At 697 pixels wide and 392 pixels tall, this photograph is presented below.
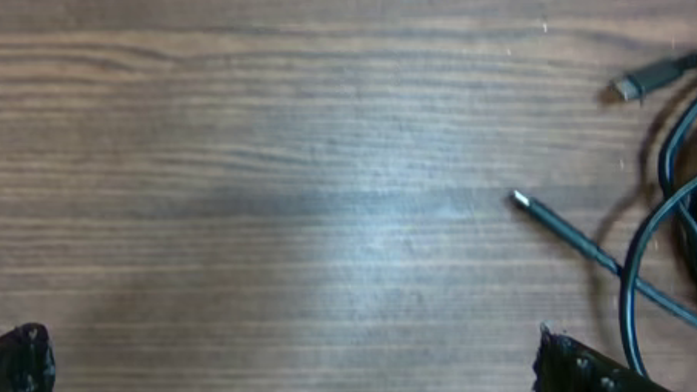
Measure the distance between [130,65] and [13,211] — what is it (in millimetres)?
77

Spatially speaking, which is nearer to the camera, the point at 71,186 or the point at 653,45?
the point at 71,186

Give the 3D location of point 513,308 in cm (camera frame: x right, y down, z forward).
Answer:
(6.5, 4.4, 20.6)

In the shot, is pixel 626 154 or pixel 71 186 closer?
pixel 71 186

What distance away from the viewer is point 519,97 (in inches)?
8.48

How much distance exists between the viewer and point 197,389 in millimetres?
191

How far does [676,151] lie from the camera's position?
0.218 metres

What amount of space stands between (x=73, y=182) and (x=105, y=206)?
1.7cm

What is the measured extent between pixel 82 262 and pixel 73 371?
42 millimetres

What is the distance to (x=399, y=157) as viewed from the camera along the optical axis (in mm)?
208

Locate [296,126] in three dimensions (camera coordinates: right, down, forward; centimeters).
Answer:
(-2.2, -2.9, 20.5)

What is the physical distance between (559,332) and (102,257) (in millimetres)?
184

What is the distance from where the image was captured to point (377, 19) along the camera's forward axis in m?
0.213

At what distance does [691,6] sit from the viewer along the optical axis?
227 millimetres

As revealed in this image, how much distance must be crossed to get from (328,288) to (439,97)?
0.091 m

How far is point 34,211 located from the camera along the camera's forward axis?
0.630 ft

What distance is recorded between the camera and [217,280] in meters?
0.196

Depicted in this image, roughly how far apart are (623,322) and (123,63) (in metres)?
0.220

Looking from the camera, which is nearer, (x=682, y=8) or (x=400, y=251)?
(x=400, y=251)

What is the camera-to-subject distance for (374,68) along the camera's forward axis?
0.692 feet

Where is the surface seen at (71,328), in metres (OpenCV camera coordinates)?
(-0.109, 0.052, 0.189)
